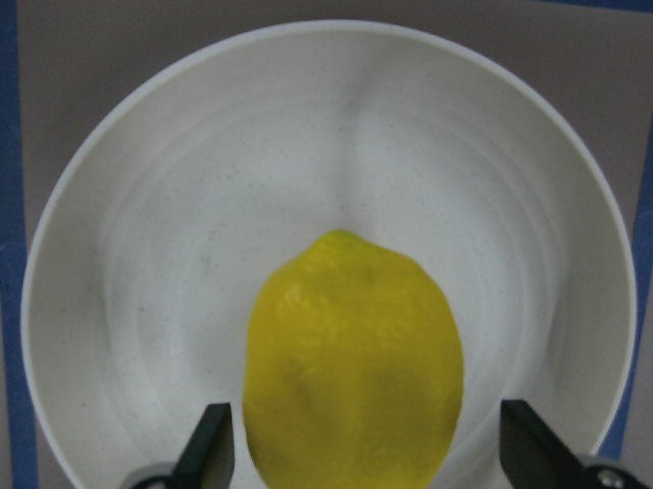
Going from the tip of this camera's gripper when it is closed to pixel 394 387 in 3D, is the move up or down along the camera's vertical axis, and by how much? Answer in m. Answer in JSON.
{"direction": "up", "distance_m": 0.023}

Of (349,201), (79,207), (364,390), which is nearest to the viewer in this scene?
(364,390)

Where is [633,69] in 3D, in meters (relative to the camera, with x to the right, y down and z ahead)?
(0.109, -0.063, 0.168)

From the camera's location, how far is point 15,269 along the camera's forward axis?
16.9 cm

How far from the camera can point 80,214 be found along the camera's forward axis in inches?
5.83

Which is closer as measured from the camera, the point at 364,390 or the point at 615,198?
the point at 364,390

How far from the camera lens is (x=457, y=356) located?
0.428 ft

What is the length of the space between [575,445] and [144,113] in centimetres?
18.3

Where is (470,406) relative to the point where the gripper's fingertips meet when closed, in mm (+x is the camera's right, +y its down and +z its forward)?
(44, 5, 25)

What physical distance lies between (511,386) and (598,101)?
0.362 ft

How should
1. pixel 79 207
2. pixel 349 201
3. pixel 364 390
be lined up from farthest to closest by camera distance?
pixel 349 201
pixel 79 207
pixel 364 390

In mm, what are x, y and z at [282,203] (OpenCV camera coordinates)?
(-16, -15, 167)

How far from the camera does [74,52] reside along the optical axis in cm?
15.7

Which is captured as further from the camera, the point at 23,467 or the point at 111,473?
the point at 23,467

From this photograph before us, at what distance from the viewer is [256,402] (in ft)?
0.413

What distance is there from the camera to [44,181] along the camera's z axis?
6.47 inches

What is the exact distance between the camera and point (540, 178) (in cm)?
16.0

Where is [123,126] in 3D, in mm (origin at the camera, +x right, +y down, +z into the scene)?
(-60, -35, 140)

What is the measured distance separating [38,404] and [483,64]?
0.569 feet

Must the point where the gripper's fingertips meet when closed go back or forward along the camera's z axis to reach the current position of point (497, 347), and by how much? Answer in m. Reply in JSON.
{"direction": "forward", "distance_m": 0.020}

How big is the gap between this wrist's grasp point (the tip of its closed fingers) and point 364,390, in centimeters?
5.0

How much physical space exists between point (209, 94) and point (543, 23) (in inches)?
4.59

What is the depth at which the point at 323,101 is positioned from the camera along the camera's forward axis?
15.8 cm

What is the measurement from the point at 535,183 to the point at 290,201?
0.084m

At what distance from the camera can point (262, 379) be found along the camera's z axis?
0.123 metres

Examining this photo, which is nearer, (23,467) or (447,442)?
(447,442)

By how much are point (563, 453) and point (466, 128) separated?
10.1 cm
